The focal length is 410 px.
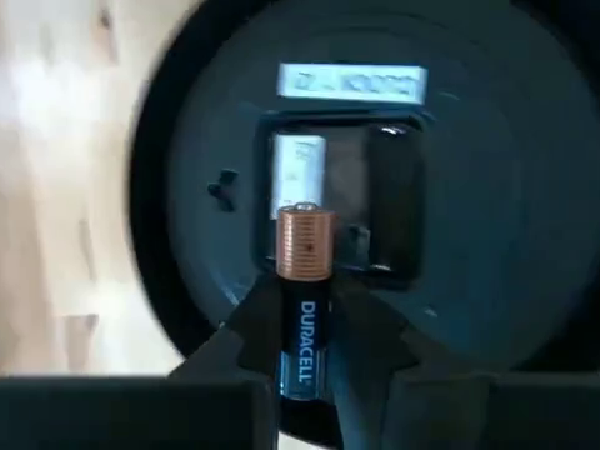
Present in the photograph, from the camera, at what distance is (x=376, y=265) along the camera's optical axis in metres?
0.169

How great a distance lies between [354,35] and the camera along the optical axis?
0.567ft

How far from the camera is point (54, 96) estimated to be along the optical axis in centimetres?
25.7

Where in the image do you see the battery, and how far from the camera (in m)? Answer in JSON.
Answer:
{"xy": [304, 328], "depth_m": 0.097}

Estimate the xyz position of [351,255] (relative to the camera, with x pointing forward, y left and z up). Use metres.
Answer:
(0.170, -0.021, -0.013)

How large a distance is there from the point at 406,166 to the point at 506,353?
0.280ft

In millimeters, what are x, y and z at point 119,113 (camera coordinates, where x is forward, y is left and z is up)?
(241, 112, 69)

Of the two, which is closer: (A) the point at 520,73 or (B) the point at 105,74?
(A) the point at 520,73

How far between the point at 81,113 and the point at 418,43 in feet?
0.676

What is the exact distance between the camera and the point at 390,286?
0.168 m

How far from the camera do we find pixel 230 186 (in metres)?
0.193

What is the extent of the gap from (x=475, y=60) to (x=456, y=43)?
0.033 ft

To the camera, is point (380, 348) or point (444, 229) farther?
point (444, 229)

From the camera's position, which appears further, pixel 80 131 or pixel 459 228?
pixel 80 131

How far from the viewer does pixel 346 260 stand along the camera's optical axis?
0.170 meters

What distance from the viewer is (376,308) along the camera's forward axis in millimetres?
83

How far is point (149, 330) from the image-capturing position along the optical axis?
0.792 ft
